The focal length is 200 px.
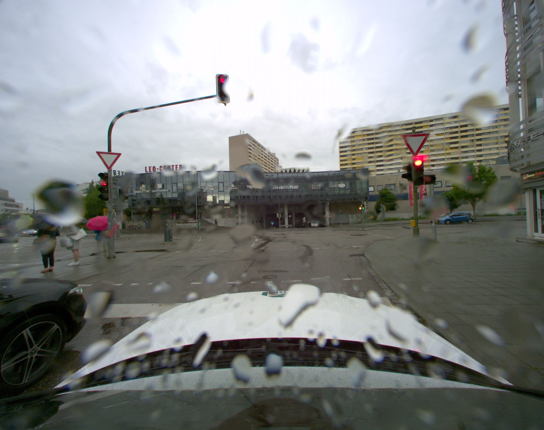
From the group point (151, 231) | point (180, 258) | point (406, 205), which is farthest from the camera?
point (406, 205)

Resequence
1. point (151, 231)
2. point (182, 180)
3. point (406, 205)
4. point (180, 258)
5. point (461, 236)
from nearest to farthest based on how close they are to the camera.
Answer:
point (180, 258) < point (461, 236) < point (151, 231) < point (182, 180) < point (406, 205)

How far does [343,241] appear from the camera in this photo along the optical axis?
1172 cm

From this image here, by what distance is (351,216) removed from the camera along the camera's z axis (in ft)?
162

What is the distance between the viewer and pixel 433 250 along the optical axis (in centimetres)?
759

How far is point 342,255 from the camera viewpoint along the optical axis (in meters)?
7.49

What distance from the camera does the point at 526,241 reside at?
8.64m

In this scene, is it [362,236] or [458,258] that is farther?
[362,236]

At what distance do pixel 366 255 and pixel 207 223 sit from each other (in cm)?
4370

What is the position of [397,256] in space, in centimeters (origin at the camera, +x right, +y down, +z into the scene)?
(413, 141, 688)

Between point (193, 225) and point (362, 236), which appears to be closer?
point (362, 236)

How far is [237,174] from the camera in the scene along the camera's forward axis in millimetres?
44574

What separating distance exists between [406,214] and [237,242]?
1976 inches

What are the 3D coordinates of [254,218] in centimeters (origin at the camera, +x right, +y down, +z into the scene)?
(-577, 127, 5421)

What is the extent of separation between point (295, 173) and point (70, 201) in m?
73.7

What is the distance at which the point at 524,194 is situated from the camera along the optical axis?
9327mm

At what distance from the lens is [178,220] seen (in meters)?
45.6

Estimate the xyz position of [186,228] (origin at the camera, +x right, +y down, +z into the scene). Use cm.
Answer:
(-1851, 295, 4196)

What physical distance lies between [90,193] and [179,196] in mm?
33015

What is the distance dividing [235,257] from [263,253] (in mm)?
1358

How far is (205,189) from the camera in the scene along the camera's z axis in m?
42.7

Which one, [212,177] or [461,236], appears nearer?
[461,236]

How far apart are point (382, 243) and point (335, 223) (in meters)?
43.2
